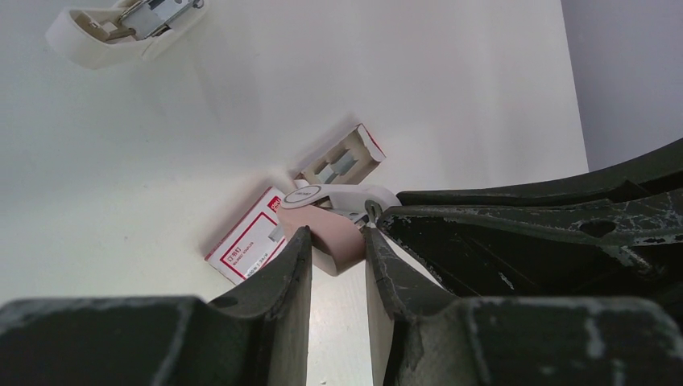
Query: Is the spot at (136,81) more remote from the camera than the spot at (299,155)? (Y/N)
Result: N
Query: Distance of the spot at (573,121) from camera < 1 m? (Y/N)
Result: Y
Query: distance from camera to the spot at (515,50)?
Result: 0.430 m
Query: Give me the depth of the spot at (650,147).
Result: 0.515 m
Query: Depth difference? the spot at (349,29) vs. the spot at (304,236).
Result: 0.167 m
